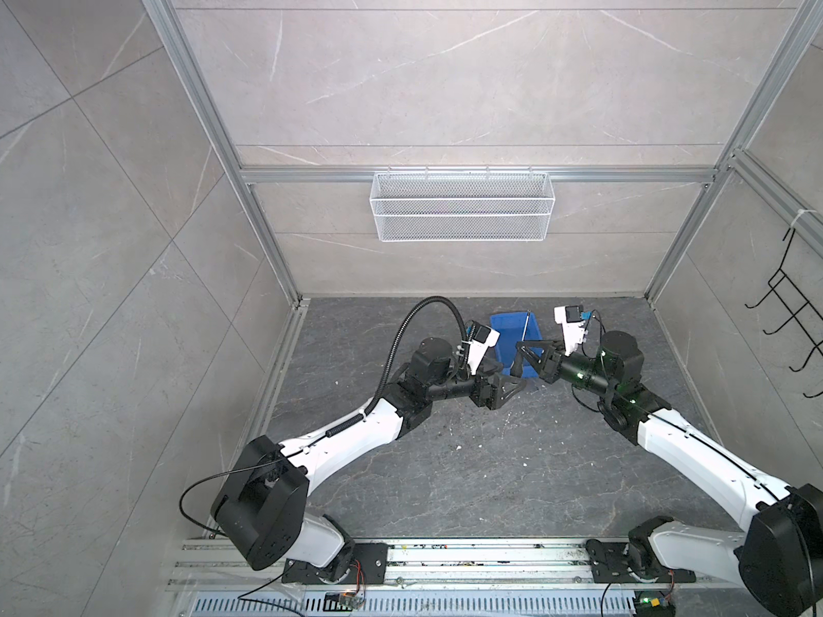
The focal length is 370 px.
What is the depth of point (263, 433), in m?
0.95
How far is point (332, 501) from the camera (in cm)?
83.1
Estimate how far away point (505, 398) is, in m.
0.69
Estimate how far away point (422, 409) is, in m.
0.62
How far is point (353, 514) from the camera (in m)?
0.81
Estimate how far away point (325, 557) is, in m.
0.61
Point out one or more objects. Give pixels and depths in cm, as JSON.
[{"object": "aluminium base rail", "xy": [391, 576], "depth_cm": 73.8}, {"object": "white wire mesh basket", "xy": [517, 209], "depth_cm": 90.5}]
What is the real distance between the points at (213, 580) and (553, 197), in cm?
107.5
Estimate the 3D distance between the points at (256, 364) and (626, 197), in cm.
112.2
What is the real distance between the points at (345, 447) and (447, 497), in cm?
42.0
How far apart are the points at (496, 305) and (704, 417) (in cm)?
66.1
